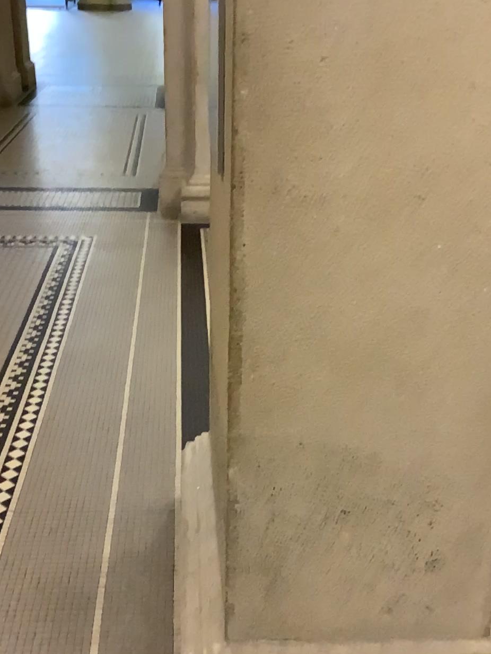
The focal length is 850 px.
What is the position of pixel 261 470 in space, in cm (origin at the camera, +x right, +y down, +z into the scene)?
(3, 26, 153)

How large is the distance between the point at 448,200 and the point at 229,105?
38cm

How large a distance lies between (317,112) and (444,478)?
2.34 feet

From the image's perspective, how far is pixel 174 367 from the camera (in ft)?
11.2

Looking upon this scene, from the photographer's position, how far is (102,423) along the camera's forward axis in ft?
9.88

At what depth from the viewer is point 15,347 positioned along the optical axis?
357 cm

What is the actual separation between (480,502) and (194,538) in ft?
2.46

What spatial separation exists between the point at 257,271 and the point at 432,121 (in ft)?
1.17

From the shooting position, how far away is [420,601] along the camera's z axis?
1.68 m

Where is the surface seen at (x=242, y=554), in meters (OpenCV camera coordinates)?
(-0.01, 0.43, 1.60)

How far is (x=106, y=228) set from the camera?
483 cm

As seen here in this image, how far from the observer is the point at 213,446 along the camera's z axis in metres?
1.52

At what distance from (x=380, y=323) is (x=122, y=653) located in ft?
3.70

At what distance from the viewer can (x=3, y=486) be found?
2.64 meters

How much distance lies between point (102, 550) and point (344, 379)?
1205 millimetres

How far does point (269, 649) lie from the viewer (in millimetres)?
1681

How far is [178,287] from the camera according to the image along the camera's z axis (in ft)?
13.7

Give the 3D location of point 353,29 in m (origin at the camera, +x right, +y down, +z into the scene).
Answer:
(0.16, -0.43, 1.23)
